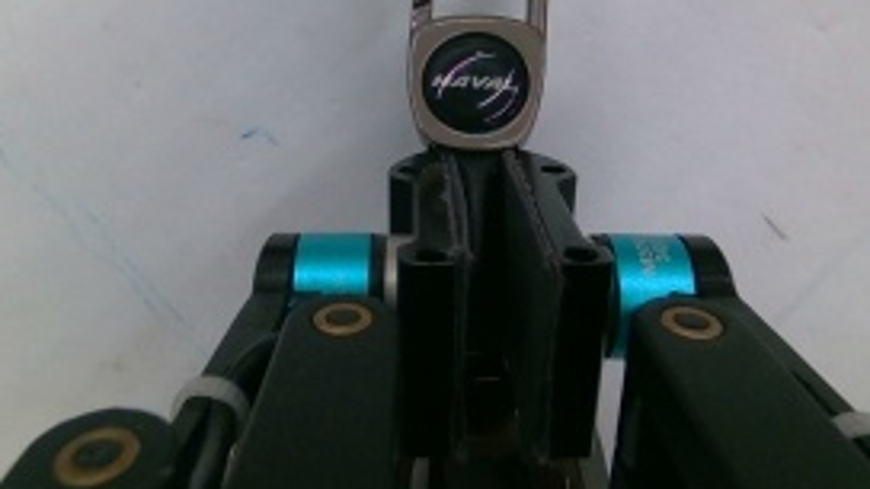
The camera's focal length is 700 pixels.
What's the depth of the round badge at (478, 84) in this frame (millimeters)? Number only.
88

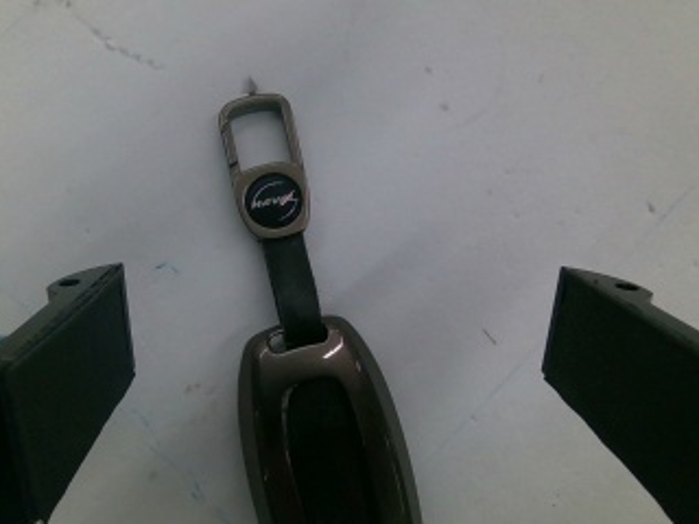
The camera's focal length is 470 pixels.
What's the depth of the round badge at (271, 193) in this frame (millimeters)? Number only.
129

